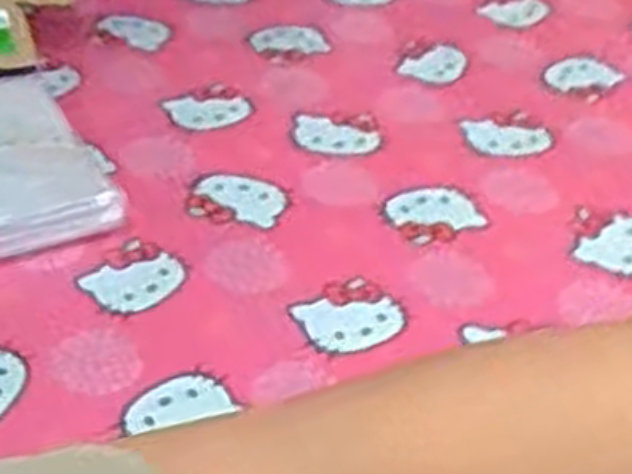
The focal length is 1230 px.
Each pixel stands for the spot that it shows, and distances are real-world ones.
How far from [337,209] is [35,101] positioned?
280 mm

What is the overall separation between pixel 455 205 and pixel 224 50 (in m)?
0.33

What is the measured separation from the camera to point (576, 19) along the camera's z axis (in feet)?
4.33

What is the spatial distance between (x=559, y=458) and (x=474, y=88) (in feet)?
2.94

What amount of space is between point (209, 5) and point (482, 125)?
375 millimetres

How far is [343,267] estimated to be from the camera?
94.4 centimetres

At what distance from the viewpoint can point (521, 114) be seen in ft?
3.83

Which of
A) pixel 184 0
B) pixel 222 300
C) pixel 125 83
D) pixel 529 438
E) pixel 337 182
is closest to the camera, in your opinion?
pixel 529 438

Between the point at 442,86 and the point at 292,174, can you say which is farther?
the point at 442,86

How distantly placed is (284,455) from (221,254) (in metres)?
0.67

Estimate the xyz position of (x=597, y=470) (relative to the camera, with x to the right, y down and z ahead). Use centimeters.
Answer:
(7.3, 6.1, 32.3)

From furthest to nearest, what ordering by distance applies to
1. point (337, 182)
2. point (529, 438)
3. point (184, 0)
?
point (184, 0) → point (337, 182) → point (529, 438)

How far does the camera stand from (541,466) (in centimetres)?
31.9

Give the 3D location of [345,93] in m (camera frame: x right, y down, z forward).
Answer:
(0.028, -0.138, 1.189)

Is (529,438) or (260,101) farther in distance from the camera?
(260,101)

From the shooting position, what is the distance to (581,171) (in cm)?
110.0

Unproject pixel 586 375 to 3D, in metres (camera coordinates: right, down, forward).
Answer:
(0.071, 0.037, 0.329)

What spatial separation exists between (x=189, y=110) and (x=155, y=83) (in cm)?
9.0

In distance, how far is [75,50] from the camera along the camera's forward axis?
1.24m

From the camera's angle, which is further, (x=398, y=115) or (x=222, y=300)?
(x=398, y=115)

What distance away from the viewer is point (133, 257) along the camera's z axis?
0.94 m

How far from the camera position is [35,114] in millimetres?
1036

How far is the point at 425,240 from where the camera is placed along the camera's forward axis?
99.4 cm
